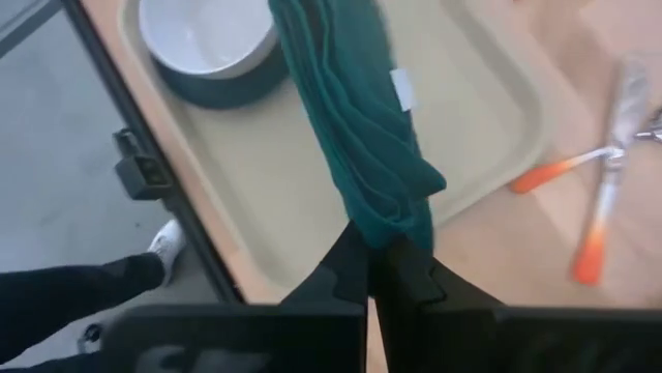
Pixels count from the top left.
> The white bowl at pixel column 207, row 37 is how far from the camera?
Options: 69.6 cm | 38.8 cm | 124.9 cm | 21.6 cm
38.8 cm
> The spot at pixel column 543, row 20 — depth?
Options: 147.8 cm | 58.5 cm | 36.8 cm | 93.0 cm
36.8 cm
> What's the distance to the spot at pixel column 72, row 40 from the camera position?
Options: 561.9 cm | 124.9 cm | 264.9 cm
124.9 cm
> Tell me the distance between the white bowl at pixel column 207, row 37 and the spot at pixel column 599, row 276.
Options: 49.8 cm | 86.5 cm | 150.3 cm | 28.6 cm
49.8 cm
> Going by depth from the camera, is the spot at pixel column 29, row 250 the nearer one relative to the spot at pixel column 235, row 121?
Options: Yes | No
No
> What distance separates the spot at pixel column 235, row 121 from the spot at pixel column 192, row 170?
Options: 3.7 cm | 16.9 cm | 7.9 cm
7.9 cm
